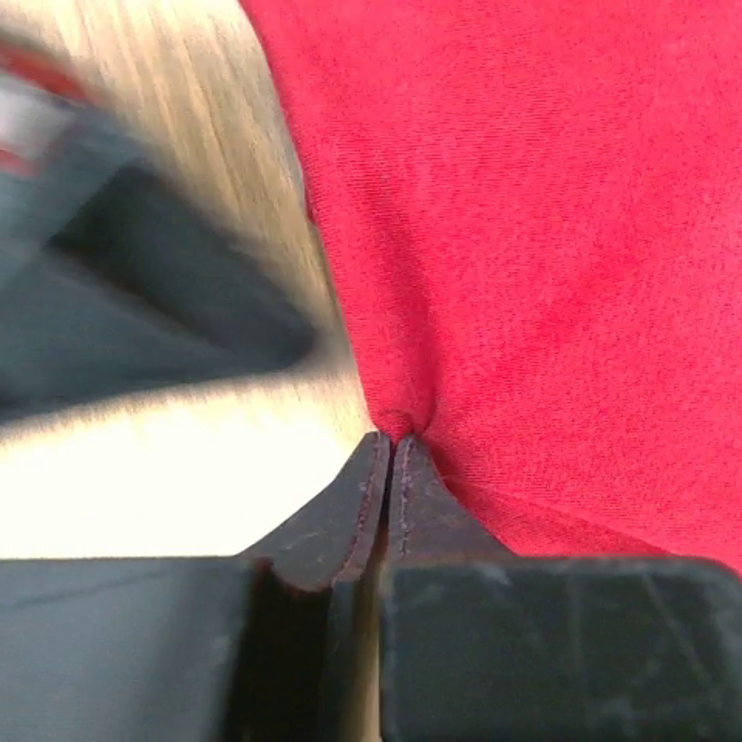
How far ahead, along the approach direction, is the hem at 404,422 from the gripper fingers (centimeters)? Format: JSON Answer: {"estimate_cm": 0.6}
